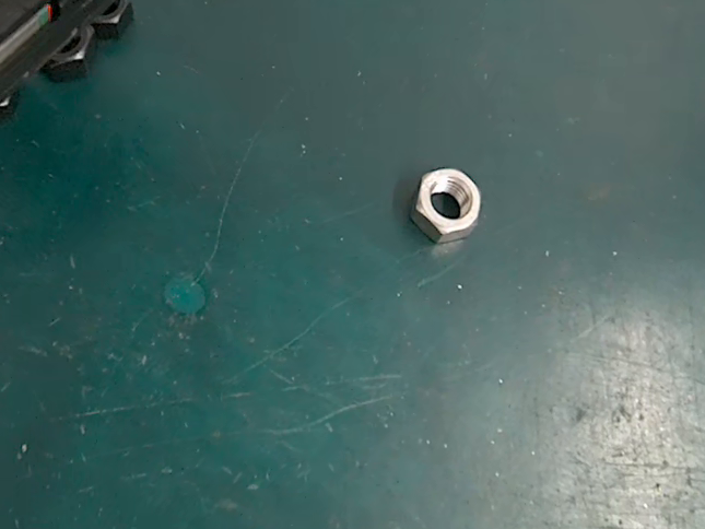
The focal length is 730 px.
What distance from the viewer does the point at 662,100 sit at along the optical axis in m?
0.320

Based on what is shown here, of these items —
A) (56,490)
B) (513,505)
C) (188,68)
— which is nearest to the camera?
(56,490)

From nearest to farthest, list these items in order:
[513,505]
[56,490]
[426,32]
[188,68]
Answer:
[56,490]
[513,505]
[188,68]
[426,32]

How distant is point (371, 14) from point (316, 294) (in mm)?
120

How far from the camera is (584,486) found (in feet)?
0.873

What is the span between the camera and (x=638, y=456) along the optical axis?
0.272 metres

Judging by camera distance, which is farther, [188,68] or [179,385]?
[188,68]

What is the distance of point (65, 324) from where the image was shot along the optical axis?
0.254 meters

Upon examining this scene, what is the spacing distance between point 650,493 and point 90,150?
0.232m

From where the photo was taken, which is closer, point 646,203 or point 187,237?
point 187,237

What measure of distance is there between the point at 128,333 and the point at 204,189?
5.8 centimetres

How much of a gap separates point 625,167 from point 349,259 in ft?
0.399

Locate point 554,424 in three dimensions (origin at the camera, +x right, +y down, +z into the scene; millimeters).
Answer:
(70, 51, 271)

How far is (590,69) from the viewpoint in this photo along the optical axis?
319 mm

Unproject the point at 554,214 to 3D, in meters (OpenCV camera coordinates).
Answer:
(0.078, -0.020, 0.295)

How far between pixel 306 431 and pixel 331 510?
0.082 ft

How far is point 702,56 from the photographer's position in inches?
13.02

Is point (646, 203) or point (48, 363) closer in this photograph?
point (48, 363)

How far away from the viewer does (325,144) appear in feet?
0.949

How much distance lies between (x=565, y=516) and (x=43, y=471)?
17.4cm

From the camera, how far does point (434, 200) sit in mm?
287

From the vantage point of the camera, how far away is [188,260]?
267 mm

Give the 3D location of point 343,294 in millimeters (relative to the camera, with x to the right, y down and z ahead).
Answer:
(-4, 9, 273)
